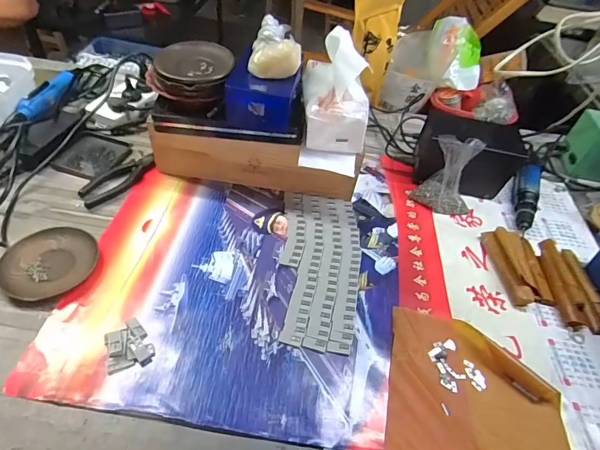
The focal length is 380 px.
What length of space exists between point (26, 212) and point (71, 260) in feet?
0.435

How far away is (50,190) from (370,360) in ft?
1.806

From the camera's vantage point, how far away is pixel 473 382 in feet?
1.484

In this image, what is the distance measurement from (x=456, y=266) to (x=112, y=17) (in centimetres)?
140.2

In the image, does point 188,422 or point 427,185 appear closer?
point 188,422

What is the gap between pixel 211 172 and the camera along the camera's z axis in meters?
0.645

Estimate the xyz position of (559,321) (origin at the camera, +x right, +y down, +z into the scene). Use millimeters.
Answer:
(361, 134, 529)

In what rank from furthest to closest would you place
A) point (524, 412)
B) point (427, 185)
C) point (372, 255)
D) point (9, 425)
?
point (427, 185) > point (372, 255) > point (524, 412) > point (9, 425)

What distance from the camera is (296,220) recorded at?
0.605m

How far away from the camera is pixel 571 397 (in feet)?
1.497

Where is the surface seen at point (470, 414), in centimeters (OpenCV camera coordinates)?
(19.3, 21.5, 42.7)

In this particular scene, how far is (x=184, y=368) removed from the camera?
42.3cm

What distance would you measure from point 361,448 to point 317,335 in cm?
13.0

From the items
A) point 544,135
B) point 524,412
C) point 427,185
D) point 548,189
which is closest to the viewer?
point 524,412

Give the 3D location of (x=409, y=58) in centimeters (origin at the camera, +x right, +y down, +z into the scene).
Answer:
(26.8, -41.0, 93.6)

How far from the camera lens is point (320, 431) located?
1.280 ft

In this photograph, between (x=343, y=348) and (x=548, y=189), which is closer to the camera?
(x=343, y=348)

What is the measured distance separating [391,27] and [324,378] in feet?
2.516

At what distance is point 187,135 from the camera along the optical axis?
1.892 feet

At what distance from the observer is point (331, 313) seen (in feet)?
1.608

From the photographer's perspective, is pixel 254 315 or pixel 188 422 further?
pixel 254 315

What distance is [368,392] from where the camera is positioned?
42.6 centimetres

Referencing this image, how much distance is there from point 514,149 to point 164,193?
588 millimetres
